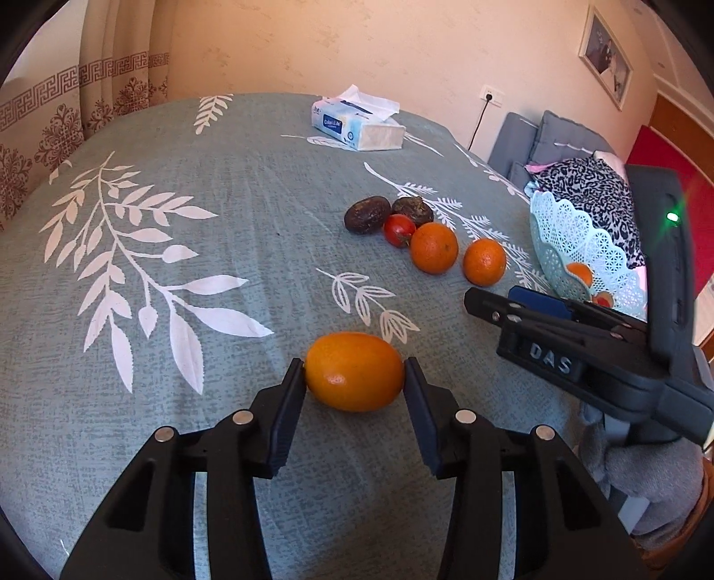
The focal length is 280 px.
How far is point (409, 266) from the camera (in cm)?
21.1
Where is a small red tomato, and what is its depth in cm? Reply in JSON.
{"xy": [400, 228], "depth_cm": 21.1}
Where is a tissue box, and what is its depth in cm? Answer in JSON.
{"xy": [346, 122], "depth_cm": 32.4}
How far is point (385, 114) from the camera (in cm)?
32.8
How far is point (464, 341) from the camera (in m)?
0.173
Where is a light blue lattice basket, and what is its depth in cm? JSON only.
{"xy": [563, 234], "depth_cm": 29.9}
